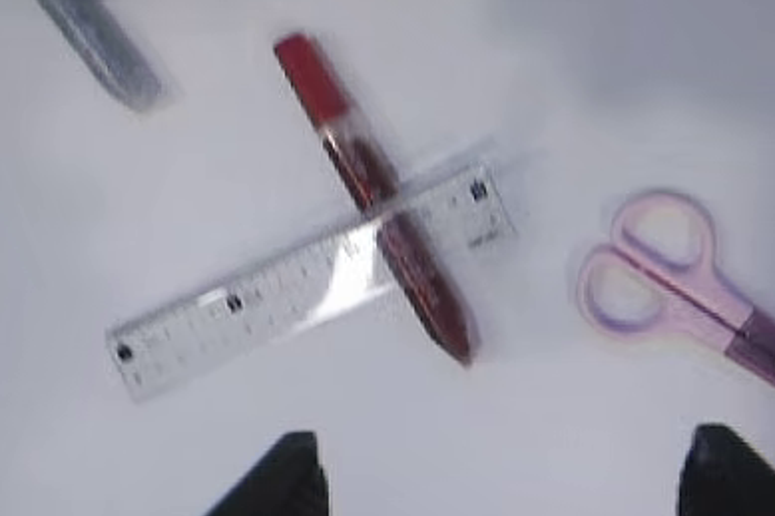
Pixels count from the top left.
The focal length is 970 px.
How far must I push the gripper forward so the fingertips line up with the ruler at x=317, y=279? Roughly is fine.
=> Only counting the approach direction, the ruler at x=317, y=279 is forward of the fingertip plane by 21 cm.
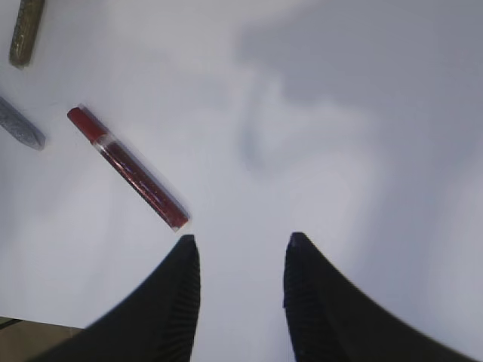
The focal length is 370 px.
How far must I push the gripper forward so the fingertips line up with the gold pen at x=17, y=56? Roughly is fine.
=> Only counting the approach direction, the gold pen at x=17, y=56 is forward of the fingertip plane by 22 cm.
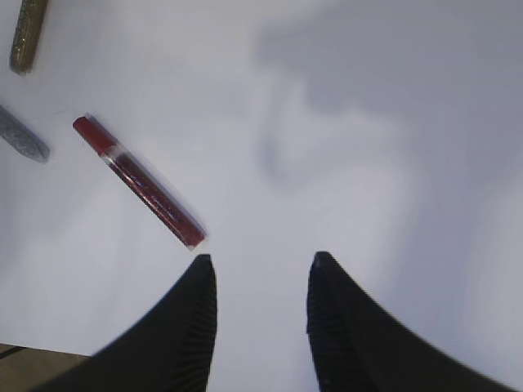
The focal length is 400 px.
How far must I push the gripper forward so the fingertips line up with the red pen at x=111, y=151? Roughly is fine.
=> Only counting the approach direction, the red pen at x=111, y=151 is forward of the fingertip plane by 19 cm.
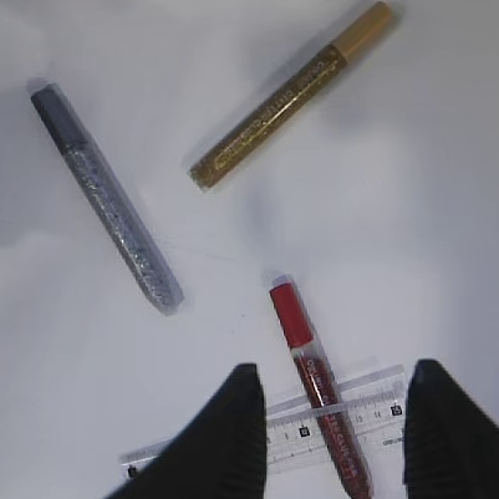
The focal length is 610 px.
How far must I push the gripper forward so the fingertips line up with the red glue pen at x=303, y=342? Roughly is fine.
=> Only counting the approach direction, the red glue pen at x=303, y=342 is forward of the fingertip plane by 17 cm.
